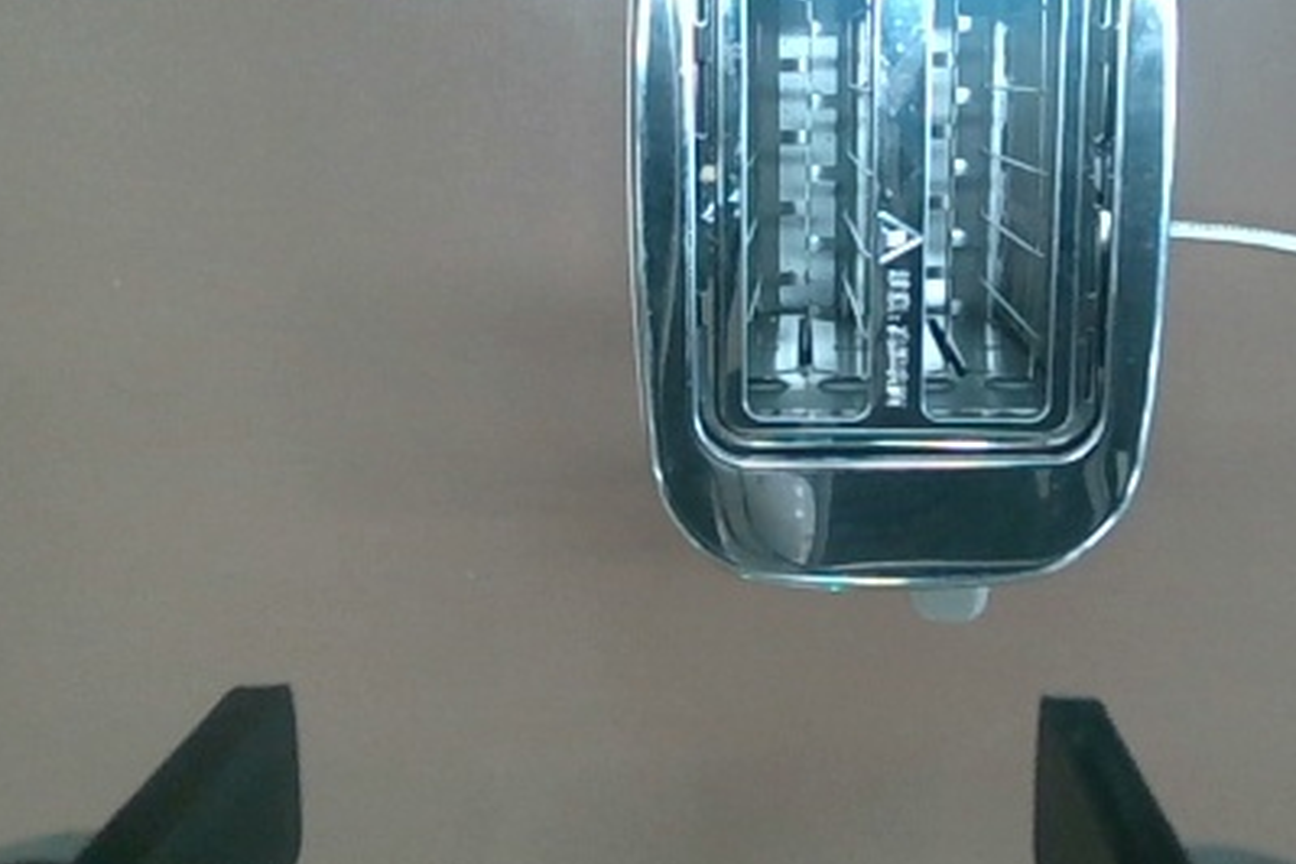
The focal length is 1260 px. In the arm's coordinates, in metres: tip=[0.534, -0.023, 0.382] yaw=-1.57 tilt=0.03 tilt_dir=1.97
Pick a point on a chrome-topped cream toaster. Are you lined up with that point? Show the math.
Chrome-topped cream toaster: pixel (898, 154)
Where the gripper would land: (739, 380)
Gap right in the image ≈ 0.047 m
Gap up in the image ≈ 0.066 m
Image right, in the arm's axes = (cos(yaw), sin(yaw)) = (cos(-1.57), sin(-1.57)) = (0.001, -1.000)
Image up, in the arm's axes = (-sin(yaw), cos(yaw)) = (1.000, 0.001)
Move = gap right × image right + gap up × image up = 0.047 × (0.001, -1.000) + 0.066 × (1.000, 0.001) = (0.066, -0.047) m
New position = tip + move = (0.534, -0.023) + (0.066, -0.047) = (0.600, -0.070) m
Length of the move = √(0.066² + (-0.047)²) = 0.081 m
Lined up (within 0.02 m)? 0.081 ≥ 0.02, so no
